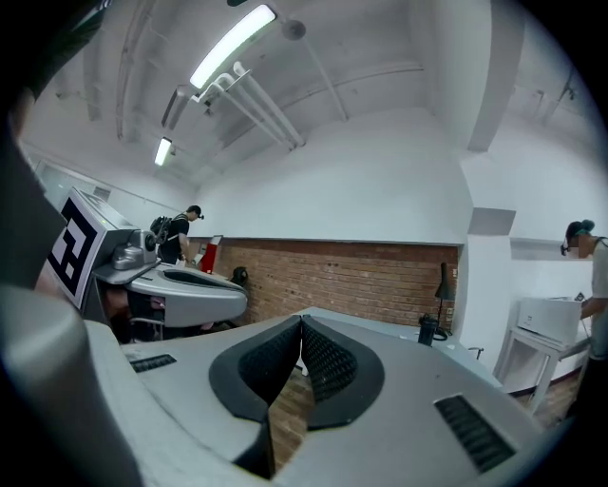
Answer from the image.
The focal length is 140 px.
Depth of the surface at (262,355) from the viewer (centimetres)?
About 6.9 centimetres.
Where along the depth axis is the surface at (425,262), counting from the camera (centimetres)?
About 97.1 centimetres.
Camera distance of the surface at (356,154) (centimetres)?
About 135.8 centimetres.
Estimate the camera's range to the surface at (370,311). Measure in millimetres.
About 1107 millimetres.
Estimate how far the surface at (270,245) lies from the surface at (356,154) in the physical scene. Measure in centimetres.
About 150.8 centimetres.
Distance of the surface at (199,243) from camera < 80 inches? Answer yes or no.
No.
